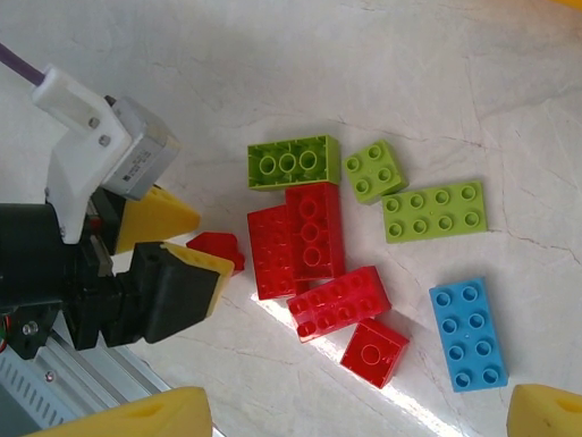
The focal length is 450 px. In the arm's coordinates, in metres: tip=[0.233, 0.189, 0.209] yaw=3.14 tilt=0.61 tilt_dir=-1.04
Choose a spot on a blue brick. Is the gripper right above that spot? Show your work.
Blue brick: pixel (461, 307)
Where the gripper would land: (461, 316)
Offset right in the image ≈ 0.000 m
Offset up in the image ≈ 0.006 m
Image right, in the arm's axes = (cos(yaw), sin(yaw)) = (cos(3.14), sin(3.14)) = (-1.000, 0.002)
Image up, in the arm's axes = (-sin(yaw), cos(yaw)) = (-0.002, -1.000)
Move = offset right × image right + offset up × image up = 0.000 × (-1.000, 0.002) + 0.006 × (-0.002, -1.000) = (0.000, -0.006) m
Goal = tip + move = (0.233, 0.189) + (0.000, -0.006) = (0.233, 0.183) m
Distance to move = √(0.000² + (-0.006)²) = 0.006 m
Lined up (within 0.02 m)? 0.006 < 0.02, so yes
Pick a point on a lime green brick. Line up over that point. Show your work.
Lime green brick: pixel (374, 174)
Where the gripper would land: (461, 316)
Offset right in the image ≈ -0.051 m
Offset up in the image ≈ 0.089 m
Image right, in the arm's axes = (cos(yaw), sin(yaw)) = (cos(3.14), sin(3.14)) = (-1.000, 0.002)
Image up, in the arm's axes = (-sin(yaw), cos(yaw)) = (-0.002, -1.000)
Move = offset right × image right + offset up × image up = -0.051 × (-1.000, 0.002) + 0.089 × (-0.002, -1.000) = (0.051, -0.089) m
Goal = tip + move = (0.233, 0.189) + (0.051, -0.089) = (0.284, 0.100) m
Distance to move = √(0.051² + (-0.089)²) = 0.103 m
Already lined up (within 0.02 m)? 0.103 ≥ 0.02, so no
